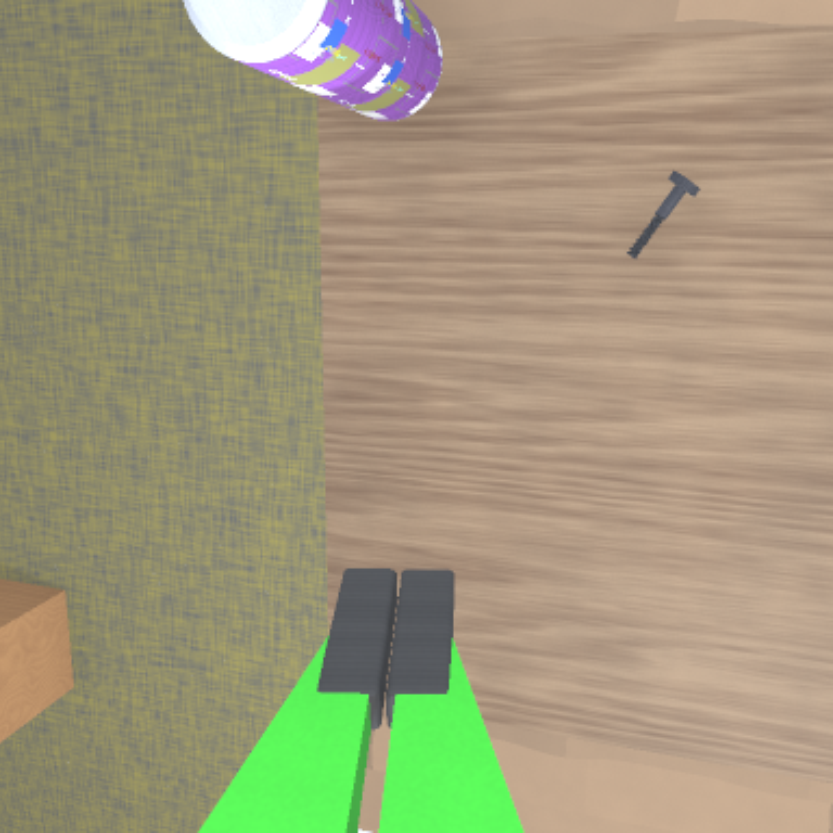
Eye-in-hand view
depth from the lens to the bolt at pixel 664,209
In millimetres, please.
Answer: 339 mm.
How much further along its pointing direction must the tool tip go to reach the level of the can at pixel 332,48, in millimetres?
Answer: 193 mm.
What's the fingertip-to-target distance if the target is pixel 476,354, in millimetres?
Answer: 273 mm.
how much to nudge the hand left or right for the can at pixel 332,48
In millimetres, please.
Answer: Left: 36 mm.
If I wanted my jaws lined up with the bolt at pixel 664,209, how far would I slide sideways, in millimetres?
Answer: Right: 98 mm.
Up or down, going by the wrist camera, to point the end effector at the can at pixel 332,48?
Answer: Up.
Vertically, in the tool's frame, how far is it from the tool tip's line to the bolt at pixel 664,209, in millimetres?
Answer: Up: 6 mm.
